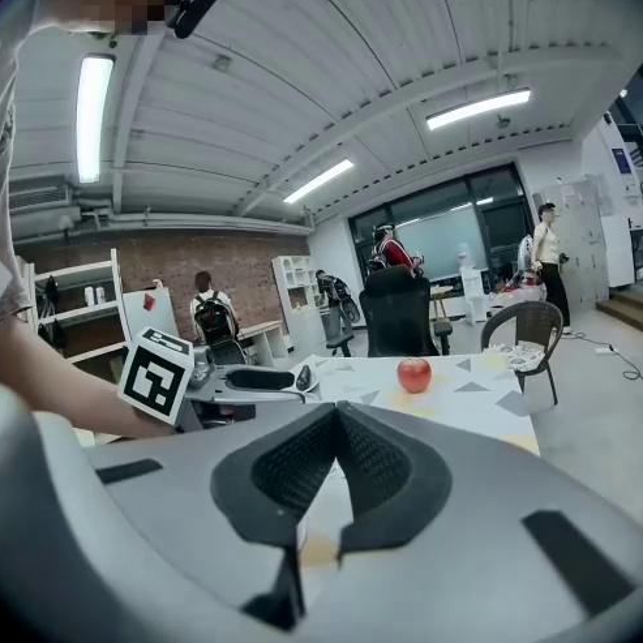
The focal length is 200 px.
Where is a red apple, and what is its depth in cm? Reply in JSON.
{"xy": [415, 373], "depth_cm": 40.0}
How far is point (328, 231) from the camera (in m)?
4.36
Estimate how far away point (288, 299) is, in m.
3.80
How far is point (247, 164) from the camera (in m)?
2.18
